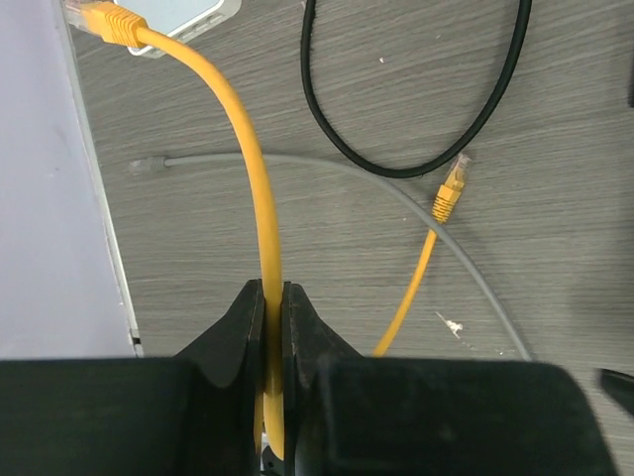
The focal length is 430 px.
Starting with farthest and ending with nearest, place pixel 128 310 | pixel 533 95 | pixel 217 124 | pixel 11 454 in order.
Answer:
1. pixel 128 310
2. pixel 217 124
3. pixel 533 95
4. pixel 11 454

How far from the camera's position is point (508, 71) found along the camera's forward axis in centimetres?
25.1

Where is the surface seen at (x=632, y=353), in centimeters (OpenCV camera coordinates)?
(18.8, 6.9, 27.1)

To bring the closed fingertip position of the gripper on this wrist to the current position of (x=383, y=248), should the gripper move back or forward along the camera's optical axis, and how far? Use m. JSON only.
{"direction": "forward", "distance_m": 0.168}

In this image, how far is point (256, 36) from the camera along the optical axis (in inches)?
12.50

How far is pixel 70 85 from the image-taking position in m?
0.438

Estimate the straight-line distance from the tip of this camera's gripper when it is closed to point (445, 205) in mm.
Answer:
172

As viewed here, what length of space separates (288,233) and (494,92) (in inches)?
6.82

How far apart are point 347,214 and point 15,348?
350 mm

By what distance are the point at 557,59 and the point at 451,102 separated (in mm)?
59

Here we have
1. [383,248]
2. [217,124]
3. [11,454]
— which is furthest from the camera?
[217,124]

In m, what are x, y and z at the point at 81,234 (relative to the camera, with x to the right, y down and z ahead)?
(-0.269, -0.004, 0.465)

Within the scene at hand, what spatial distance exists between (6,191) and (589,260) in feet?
1.596

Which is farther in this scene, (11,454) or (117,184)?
(117,184)

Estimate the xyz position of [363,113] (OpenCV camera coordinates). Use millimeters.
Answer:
(31, -86, 300)

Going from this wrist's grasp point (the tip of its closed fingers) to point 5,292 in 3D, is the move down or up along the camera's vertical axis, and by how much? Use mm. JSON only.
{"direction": "down", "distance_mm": 34}

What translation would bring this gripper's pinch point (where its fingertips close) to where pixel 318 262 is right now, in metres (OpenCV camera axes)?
(0.017, 0.000, 0.192)

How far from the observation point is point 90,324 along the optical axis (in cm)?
47.1

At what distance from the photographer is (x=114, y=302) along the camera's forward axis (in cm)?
49.0

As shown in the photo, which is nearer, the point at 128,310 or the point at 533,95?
the point at 533,95

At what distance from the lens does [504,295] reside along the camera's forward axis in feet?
0.958

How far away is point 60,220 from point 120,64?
18.5 centimetres

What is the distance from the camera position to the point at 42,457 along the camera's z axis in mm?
28

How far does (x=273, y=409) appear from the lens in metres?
0.113

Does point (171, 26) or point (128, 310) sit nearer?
point (171, 26)

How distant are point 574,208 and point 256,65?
0.235m

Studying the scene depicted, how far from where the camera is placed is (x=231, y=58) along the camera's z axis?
0.330 metres
